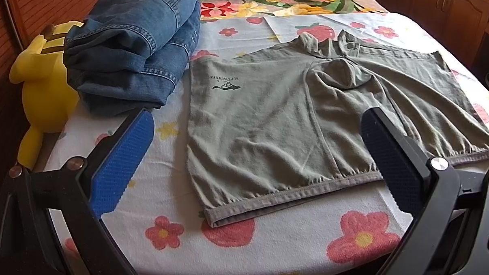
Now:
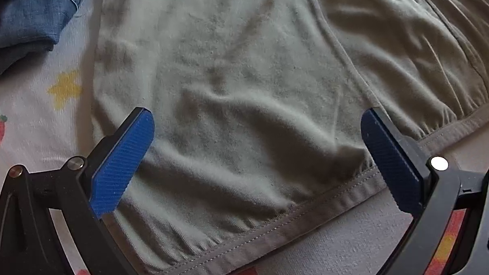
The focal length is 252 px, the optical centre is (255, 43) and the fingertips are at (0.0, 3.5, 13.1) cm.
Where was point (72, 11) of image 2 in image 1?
[172, 89]
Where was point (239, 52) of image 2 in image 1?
[265, 125]
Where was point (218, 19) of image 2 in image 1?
[257, 108]
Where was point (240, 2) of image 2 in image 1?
[270, 100]
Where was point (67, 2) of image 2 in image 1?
[171, 84]
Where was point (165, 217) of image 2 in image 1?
[220, 187]
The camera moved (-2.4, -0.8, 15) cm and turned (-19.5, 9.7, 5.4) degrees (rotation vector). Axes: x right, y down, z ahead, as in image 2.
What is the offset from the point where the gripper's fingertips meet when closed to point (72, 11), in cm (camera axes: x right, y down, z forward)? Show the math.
Same point in image 1: (172, 89)
Lens distortion: too large to triangulate
Estimated depth ≈ 15.1 cm
Right of the camera ≈ -13.7 cm
Down from the camera ≈ -2.4 cm
From the fingertips = (right, down, depth) − fingertips = (-13.7, -2.4, 15.1) − (0.0, 3.5, 13.1) = (-13.7, -5.9, 2.0) cm
Would closing now pinch that exact spot? no
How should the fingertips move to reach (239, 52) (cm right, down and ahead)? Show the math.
Same point in image 1: (265, 125)
Lens distortion: too large to triangulate
Estimated depth ≈ 14.7 cm
Right of the camera = (x − centre x) × depth / focal length = (239 − 255) × 14.7 / 252 = -0.9 cm
Down from the camera = (y − centre y) × depth / focal length = (52 − 43) × 14.7 / 252 = 0.5 cm
From the fingertips = (right, down, depth) − fingertips = (-0.9, 0.5, 14.7) − (0.0, 3.5, 13.1) = (-0.9, -3.0, 1.6) cm
Would closing now pinch that exact spot? no
